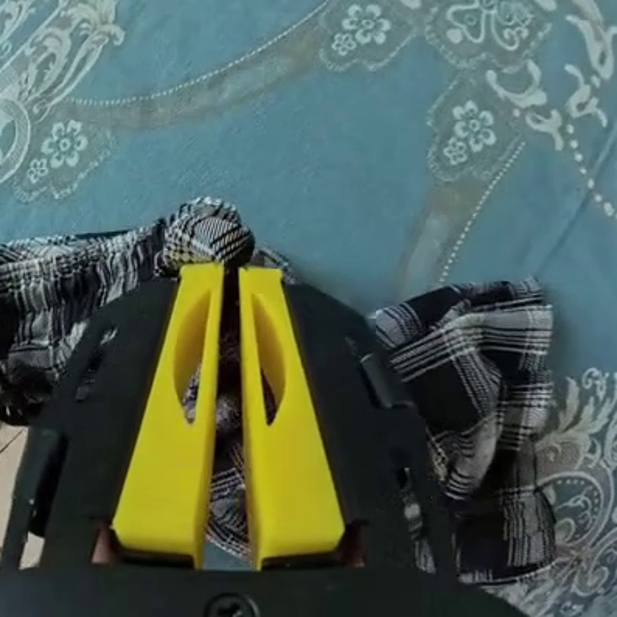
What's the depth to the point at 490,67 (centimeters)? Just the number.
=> 32.0
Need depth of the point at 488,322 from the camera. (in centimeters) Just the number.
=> 29.2
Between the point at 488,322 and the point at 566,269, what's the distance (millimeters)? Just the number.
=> 105
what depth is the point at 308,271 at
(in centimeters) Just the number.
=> 32.0
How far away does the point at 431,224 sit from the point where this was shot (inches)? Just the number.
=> 12.8
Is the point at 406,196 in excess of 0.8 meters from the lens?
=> No.
